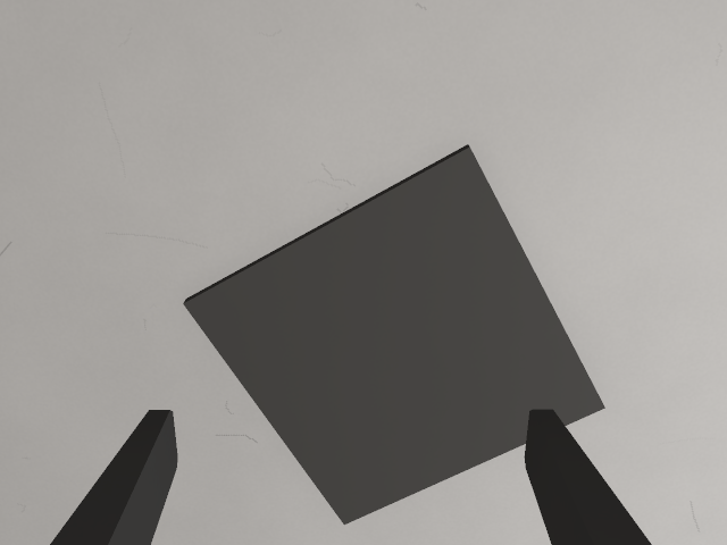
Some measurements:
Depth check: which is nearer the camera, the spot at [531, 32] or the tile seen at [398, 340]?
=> spot at [531, 32]
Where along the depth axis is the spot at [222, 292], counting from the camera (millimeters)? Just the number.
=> 154
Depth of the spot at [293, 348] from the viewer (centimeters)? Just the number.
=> 16
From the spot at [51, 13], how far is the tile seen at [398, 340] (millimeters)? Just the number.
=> 96
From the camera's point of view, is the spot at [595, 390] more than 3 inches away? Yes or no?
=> Yes.
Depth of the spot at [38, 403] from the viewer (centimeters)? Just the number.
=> 17
